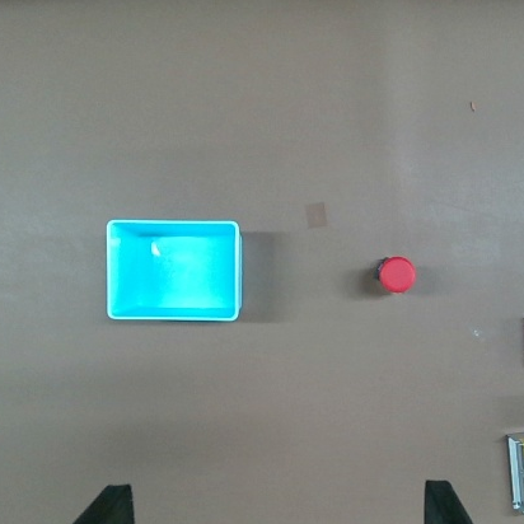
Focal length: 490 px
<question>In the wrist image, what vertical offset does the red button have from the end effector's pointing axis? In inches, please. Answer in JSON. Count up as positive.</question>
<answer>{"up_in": 2.7}</answer>
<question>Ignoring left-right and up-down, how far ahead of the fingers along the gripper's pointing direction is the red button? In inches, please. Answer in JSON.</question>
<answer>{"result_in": 14.6}</answer>
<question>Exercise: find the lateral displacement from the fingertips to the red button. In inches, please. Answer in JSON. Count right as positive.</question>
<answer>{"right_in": 4.0}</answer>
